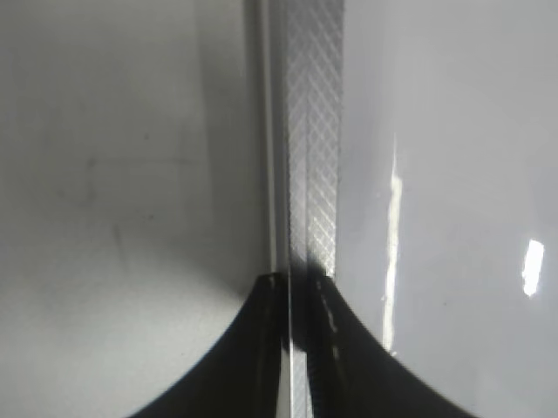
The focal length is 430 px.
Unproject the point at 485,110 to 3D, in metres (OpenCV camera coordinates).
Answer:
(0.060, -0.025, 0.126)

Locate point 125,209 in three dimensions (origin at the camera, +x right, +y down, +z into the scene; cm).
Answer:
(-4.0, 0.4, 11.1)

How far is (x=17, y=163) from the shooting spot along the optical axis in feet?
0.329

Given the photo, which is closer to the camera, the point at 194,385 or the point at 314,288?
the point at 194,385

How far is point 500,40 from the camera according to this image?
0.120 metres

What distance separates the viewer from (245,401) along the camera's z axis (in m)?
0.065

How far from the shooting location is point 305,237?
0.368ft

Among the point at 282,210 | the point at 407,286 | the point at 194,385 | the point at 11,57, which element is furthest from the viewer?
the point at 407,286

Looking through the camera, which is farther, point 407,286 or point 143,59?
point 407,286

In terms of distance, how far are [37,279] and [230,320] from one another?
0.178 ft

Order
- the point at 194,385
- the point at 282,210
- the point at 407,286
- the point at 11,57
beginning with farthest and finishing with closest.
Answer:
the point at 407,286 → the point at 282,210 → the point at 11,57 → the point at 194,385

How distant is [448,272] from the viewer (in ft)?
0.459

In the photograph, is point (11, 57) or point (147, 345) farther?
point (147, 345)

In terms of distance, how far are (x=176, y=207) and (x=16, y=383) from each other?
0.067 metres

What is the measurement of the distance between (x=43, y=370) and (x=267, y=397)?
82mm

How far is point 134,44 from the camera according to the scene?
3.97 inches

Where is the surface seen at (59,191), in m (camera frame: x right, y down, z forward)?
(-0.054, -0.001, 0.107)

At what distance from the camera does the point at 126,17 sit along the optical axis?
0.098 metres

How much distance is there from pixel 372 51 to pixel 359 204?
42mm

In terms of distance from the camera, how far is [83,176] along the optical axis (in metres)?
0.107

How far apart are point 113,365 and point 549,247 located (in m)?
0.145

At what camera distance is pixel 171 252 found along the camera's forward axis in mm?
118

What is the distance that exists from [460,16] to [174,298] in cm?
11.0
